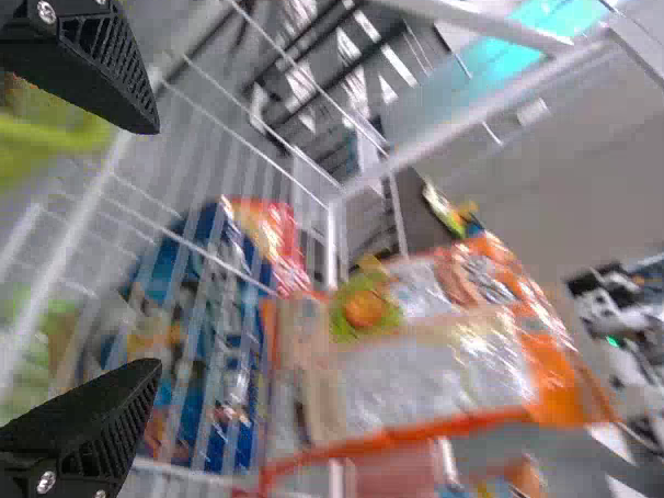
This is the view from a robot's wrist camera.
For this image, is the blue bag at (x=207, y=324) less than 30cm away from the camera? (Y/N)
=> N
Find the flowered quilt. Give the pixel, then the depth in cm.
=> I can't tell, because I don't see any flowered quilt.
